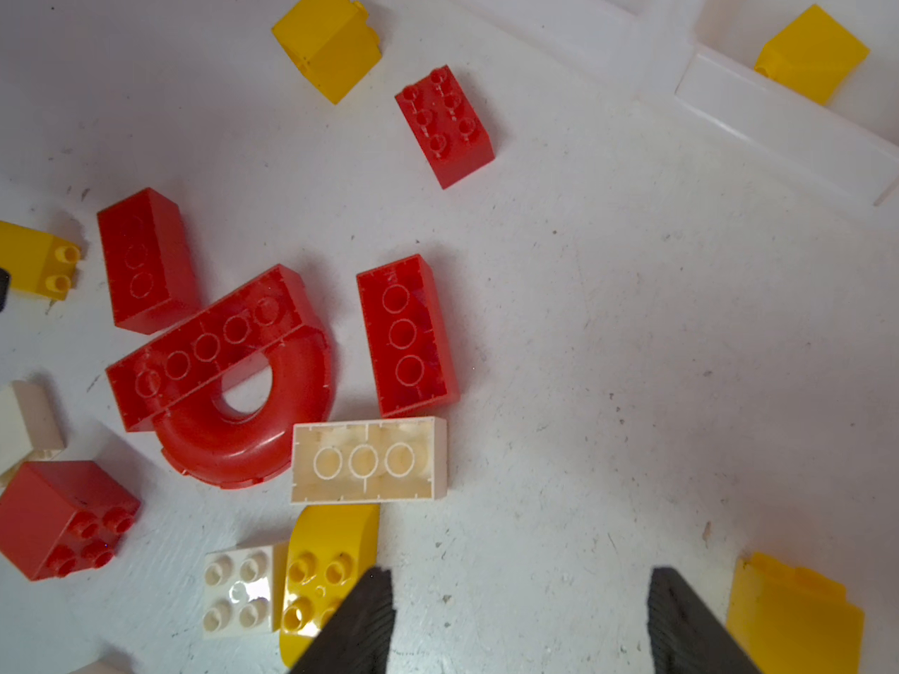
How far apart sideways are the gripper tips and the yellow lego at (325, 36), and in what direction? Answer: Probably 10.2 cm left.
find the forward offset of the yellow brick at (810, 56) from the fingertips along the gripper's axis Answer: Still 16.9 cm.
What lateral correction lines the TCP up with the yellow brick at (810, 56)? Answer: 12.5 cm right, approximately.
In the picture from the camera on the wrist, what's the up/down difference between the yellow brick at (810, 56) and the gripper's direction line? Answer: 9.3 cm up in the wrist view.
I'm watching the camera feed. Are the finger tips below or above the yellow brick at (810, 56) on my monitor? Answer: In the image, the finger tips are below the yellow brick at (810, 56).
